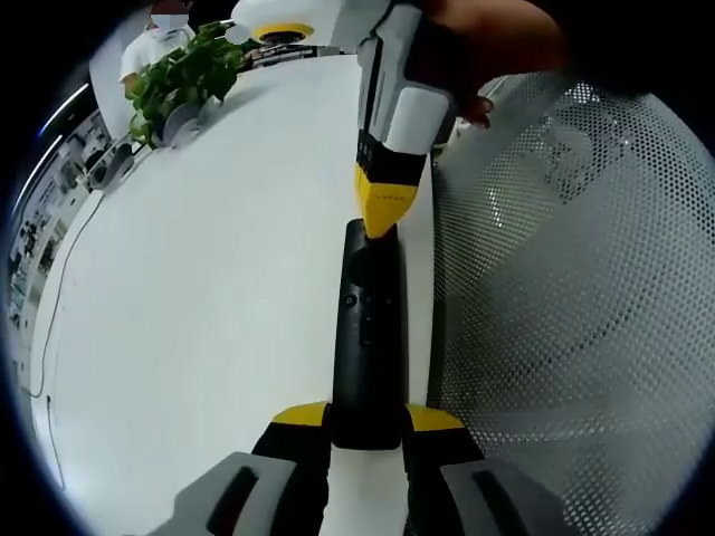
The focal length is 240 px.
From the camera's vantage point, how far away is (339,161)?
22.3cm

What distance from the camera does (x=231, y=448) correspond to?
0.335ft

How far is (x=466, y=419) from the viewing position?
0.116 meters

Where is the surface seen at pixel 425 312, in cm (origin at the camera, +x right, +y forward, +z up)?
(3.6, 14.7, -1.6)

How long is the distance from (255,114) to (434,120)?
436 millimetres

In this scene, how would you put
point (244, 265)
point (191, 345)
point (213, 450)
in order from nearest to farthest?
point (213, 450) < point (191, 345) < point (244, 265)

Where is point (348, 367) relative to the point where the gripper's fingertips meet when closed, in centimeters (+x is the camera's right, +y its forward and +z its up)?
(-0.9, -0.5, 0.8)

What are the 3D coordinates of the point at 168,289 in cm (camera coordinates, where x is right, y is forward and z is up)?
(-17.6, 15.1, -0.2)

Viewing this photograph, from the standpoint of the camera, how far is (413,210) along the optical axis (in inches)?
7.43

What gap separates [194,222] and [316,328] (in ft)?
0.581

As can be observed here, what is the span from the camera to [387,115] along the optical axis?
72mm

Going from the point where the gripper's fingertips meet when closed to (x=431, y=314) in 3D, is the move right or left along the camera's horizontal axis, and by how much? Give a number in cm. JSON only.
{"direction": "right", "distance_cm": 4.3}

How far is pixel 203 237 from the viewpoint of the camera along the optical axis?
17.6cm

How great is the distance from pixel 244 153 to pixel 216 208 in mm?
108

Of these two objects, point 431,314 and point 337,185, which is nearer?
point 431,314

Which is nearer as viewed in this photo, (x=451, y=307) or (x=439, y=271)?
(x=451, y=307)

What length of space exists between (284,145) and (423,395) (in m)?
0.303

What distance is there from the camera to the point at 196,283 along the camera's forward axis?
0.154m

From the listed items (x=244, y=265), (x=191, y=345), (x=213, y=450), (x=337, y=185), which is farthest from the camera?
(x=337, y=185)

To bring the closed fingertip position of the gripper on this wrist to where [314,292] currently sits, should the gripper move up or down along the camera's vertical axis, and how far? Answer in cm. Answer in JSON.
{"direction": "up", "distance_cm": 4.7}

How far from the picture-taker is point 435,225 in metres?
0.193

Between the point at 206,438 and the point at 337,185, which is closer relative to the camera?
the point at 206,438

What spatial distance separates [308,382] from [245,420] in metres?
0.050

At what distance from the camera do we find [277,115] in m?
0.304

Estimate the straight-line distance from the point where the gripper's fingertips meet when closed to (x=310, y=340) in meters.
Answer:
0.040

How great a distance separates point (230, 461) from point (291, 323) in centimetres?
9.8

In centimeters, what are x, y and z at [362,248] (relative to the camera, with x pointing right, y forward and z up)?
(-0.4, 15.1, 2.5)
